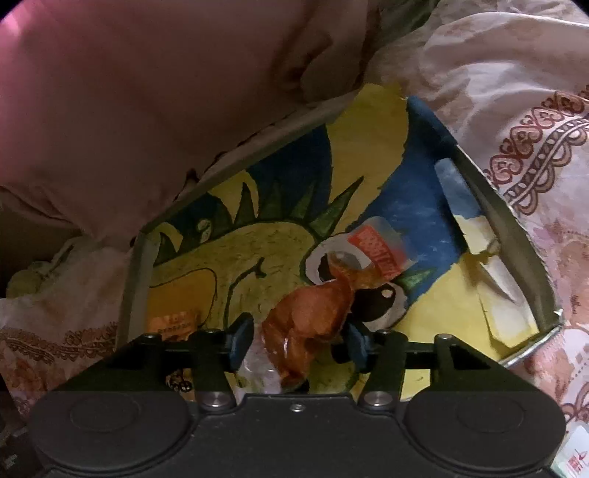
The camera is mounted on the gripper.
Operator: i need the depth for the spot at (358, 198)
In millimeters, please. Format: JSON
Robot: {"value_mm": 227}
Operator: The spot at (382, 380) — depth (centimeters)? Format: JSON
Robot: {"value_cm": 6.5}
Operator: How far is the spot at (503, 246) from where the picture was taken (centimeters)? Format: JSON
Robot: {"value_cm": 13.6}
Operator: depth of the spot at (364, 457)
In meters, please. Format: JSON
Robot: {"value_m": 0.040}
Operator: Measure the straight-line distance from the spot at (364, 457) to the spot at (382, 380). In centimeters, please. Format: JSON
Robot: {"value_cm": 2.7}
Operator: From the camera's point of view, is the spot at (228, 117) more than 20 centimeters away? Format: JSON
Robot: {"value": true}
